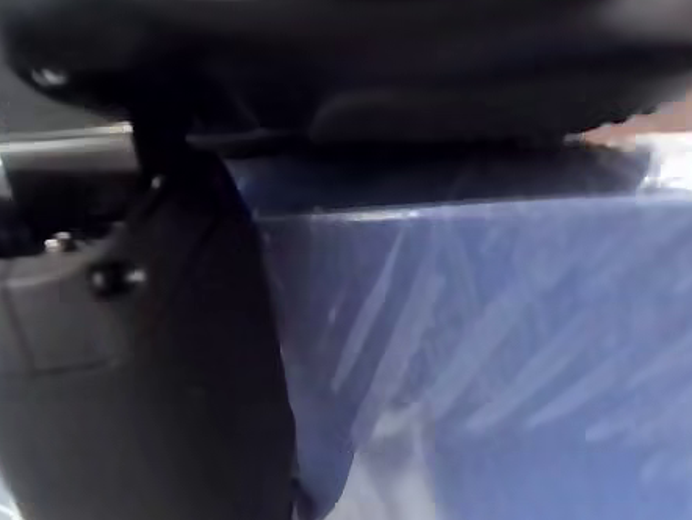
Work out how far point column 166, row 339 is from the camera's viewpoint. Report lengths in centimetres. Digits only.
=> 5.0
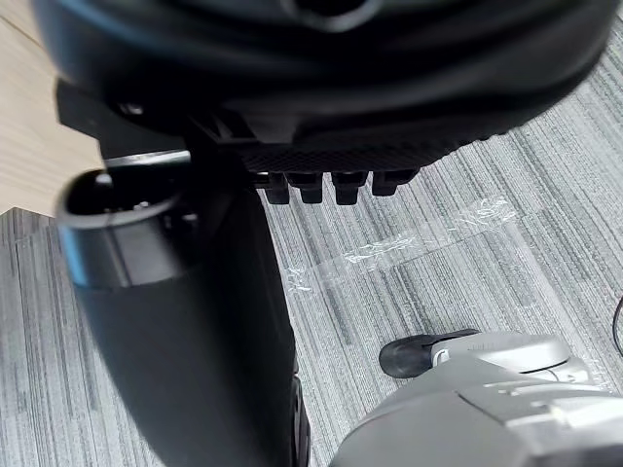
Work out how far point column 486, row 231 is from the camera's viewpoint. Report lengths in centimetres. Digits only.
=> 56.9
